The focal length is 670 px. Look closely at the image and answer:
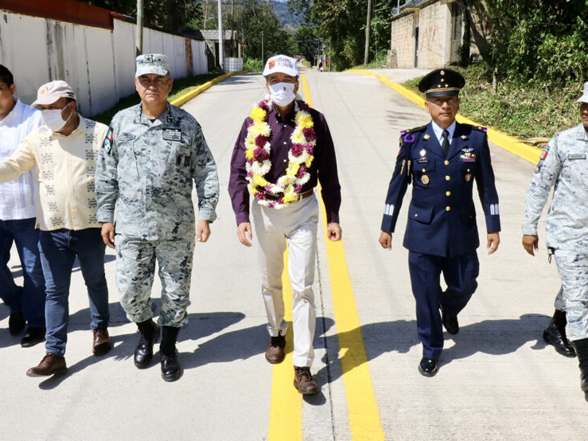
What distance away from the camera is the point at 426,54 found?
36.0 metres

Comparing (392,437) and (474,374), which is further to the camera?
(474,374)

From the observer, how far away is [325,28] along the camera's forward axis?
2249 inches

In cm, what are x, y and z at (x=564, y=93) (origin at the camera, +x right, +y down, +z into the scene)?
(621, -291, 1529)

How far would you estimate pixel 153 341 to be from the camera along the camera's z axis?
4.46 metres

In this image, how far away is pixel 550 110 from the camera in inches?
579

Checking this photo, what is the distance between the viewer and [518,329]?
15.5 feet

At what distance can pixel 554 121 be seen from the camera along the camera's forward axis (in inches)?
552

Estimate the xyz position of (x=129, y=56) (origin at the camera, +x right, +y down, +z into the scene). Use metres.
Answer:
(-6.09, -6.05, 25.05)

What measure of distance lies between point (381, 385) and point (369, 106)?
55.8 feet

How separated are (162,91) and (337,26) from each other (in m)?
54.8

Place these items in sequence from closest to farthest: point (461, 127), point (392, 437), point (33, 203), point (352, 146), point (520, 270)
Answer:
point (392, 437) → point (461, 127) → point (33, 203) → point (520, 270) → point (352, 146)

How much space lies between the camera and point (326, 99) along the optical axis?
73.0 feet

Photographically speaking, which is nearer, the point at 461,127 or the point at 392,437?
the point at 392,437

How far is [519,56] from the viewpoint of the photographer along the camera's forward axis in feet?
60.4

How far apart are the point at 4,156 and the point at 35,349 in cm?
135

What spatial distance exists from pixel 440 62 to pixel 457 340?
2932 centimetres

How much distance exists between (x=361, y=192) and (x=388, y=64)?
39060 mm

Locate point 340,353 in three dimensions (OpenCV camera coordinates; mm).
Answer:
(307, 868, 4363)

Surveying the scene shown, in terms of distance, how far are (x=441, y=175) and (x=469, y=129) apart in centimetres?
34

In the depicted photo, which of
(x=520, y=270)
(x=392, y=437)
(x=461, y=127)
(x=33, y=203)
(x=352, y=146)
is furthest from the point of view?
(x=352, y=146)

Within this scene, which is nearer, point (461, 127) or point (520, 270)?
point (461, 127)

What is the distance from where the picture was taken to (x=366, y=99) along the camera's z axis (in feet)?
73.5
